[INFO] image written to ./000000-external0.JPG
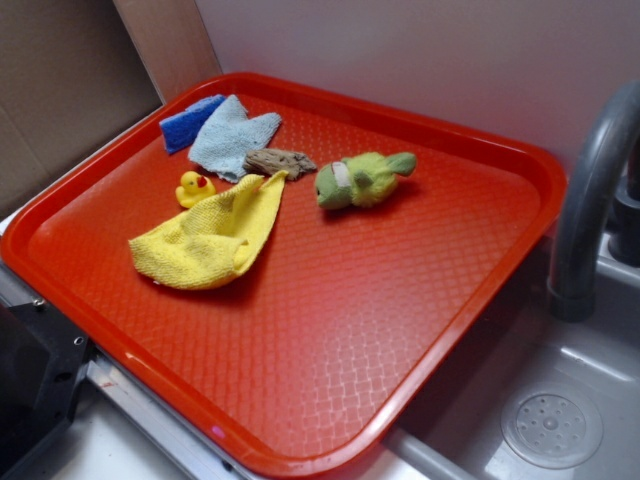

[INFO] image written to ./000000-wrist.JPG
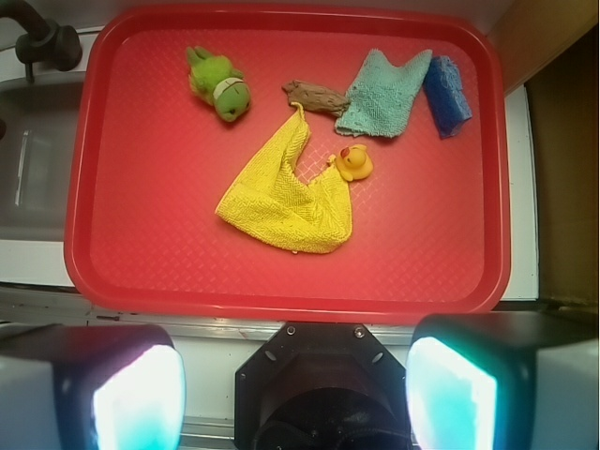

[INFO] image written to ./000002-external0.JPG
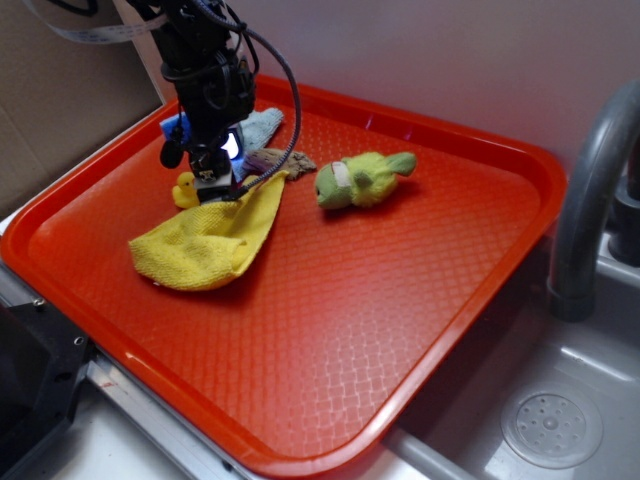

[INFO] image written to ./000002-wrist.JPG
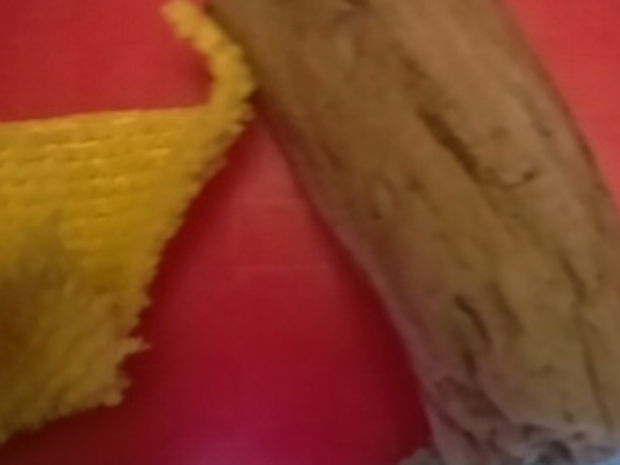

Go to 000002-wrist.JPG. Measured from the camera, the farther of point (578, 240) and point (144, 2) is point (144, 2).
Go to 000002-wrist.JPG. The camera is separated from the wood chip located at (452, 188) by 5.0cm.
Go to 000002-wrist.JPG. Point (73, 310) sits 6.5cm from the camera.
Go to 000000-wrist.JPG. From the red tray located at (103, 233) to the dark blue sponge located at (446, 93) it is 36.5cm.
